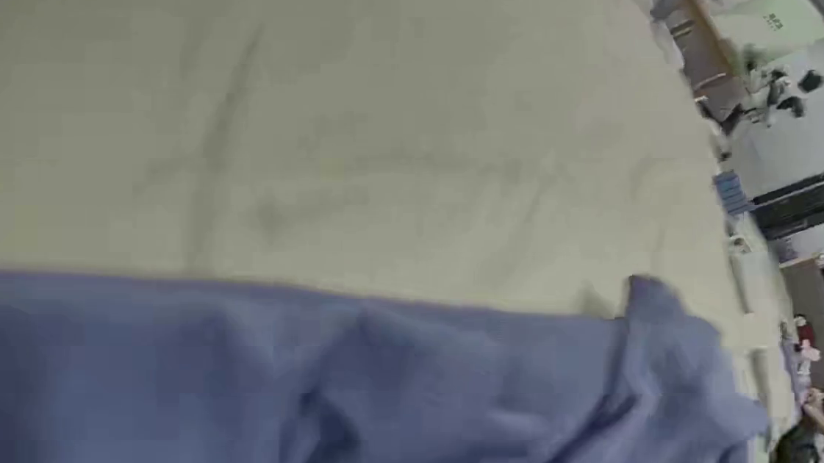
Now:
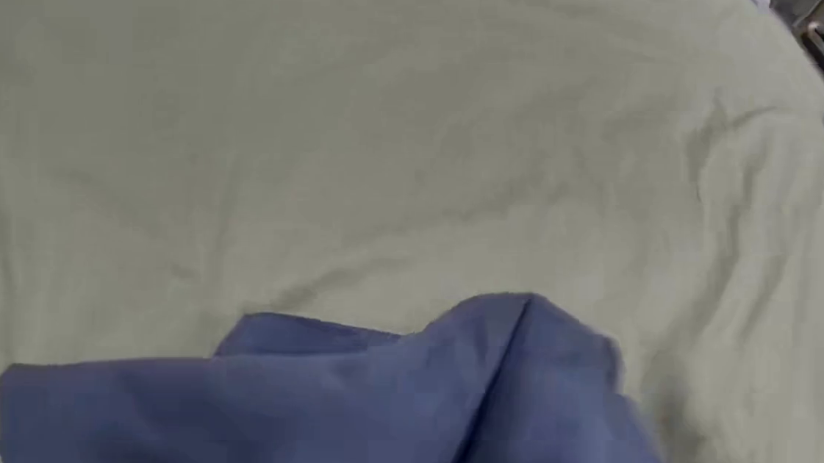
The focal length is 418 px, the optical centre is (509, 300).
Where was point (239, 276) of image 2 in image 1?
[243, 167]
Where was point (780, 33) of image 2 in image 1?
[686, 97]
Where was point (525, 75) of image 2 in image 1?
[520, 67]
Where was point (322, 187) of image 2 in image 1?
[348, 100]
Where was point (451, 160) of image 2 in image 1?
[465, 120]
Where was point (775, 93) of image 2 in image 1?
[681, 148]
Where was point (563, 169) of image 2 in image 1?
[547, 162]
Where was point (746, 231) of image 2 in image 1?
[662, 257]
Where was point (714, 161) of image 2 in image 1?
[643, 191]
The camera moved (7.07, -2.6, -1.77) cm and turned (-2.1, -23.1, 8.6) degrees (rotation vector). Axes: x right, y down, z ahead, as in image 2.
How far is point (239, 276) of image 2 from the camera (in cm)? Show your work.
Match in image 1: (243, 167)
Lens distortion: too large to triangulate
Depth ≈ 14.6 cm
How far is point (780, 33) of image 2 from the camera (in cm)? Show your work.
Match in image 1: (686, 97)
Lens distortion: too large to triangulate
Depth ≈ 64.1 cm
